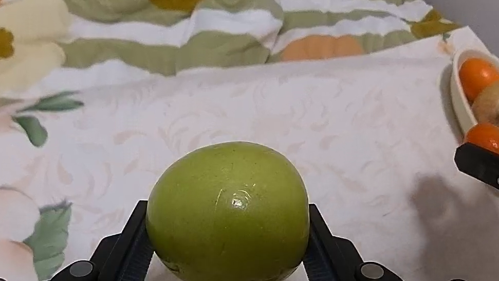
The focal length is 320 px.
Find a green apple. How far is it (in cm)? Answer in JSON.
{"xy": [228, 217], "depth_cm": 8.2}
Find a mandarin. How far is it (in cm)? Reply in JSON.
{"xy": [487, 139], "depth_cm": 14.9}
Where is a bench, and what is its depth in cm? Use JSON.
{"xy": [333, 133], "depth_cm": 24.3}
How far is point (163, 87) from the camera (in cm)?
24.9
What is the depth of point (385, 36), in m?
0.553
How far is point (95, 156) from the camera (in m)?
0.206
